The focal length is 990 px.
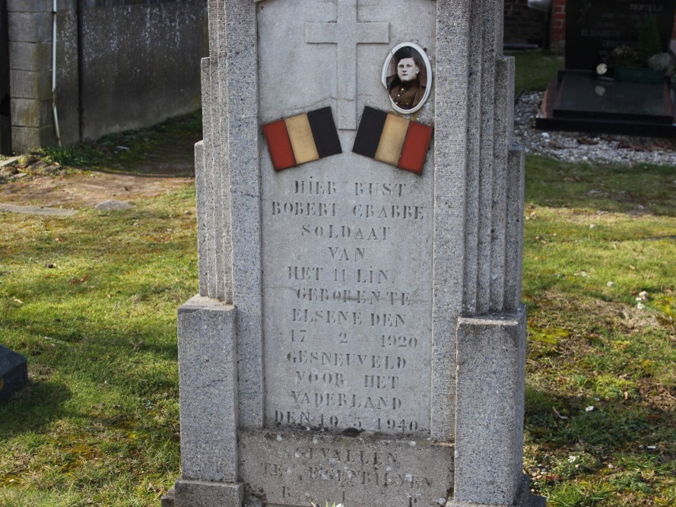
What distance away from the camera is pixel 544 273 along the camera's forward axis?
7.10 m

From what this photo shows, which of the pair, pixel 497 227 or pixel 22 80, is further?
pixel 22 80

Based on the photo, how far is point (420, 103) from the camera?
12.5 feet

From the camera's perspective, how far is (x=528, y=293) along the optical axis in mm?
6707

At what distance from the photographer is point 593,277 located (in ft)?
23.0

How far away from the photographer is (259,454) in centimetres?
420

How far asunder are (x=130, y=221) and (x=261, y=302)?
4.98 m

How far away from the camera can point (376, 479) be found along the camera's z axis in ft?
13.5

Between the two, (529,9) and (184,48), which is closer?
(184,48)

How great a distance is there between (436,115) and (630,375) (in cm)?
247

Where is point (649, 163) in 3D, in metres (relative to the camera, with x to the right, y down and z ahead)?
(3.48, -1.01, 11.11)

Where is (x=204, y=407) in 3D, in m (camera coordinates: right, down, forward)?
(-0.56, 0.65, 4.17)

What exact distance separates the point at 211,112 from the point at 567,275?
3.80 metres

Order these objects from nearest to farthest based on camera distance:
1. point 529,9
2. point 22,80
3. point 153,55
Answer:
point 22,80, point 153,55, point 529,9

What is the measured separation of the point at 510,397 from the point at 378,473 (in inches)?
25.7

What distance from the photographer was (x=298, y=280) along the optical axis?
4.05 m

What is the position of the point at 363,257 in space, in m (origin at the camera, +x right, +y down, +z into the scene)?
(0.10, 0.02, 3.98)

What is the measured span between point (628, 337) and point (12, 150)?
7.90 meters

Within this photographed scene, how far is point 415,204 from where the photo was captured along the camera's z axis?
3.89m

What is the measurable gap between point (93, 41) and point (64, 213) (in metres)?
3.52

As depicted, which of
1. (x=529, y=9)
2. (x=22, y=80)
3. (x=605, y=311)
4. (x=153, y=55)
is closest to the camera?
(x=605, y=311)

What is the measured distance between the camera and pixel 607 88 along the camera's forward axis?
13224mm

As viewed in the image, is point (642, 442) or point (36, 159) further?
point (36, 159)
